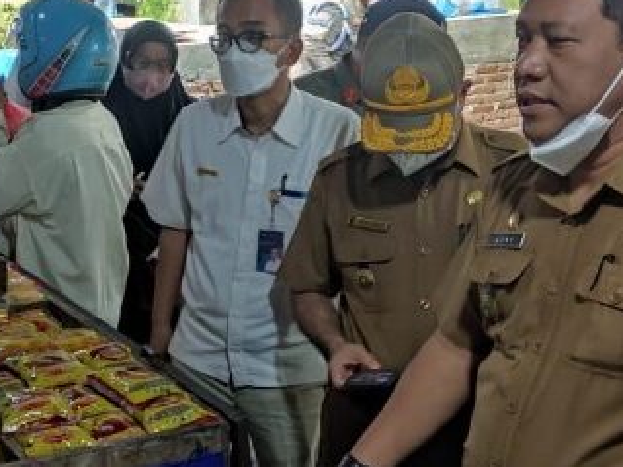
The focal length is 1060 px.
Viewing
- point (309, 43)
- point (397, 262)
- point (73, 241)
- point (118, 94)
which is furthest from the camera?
point (309, 43)

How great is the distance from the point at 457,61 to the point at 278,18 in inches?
24.6

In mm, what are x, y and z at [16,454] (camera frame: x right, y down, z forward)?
(-697, 522, 2451)

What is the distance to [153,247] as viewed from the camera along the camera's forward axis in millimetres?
4638

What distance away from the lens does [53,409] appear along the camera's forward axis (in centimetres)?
263

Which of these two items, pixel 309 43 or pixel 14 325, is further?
pixel 309 43

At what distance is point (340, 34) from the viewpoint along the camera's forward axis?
791 cm

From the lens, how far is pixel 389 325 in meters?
2.90

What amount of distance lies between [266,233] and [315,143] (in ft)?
1.01

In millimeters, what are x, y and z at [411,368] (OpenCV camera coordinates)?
(207, 283, 2254)

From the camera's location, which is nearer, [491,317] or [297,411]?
[491,317]

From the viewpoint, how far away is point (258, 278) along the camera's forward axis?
321cm

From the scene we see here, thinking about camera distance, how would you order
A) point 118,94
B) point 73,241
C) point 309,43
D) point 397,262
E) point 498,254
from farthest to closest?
point 309,43 > point 118,94 > point 73,241 > point 397,262 > point 498,254

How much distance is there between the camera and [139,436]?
2519mm

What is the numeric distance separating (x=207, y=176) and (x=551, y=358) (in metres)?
1.63

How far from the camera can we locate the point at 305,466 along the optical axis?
10.9ft

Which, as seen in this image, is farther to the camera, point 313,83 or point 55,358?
point 313,83

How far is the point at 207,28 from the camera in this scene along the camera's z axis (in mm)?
14061

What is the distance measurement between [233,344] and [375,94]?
911 mm

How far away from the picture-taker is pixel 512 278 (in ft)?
6.46

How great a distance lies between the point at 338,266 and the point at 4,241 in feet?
6.64

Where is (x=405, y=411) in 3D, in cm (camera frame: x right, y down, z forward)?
(19, 37, 224)

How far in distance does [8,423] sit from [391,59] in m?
1.34
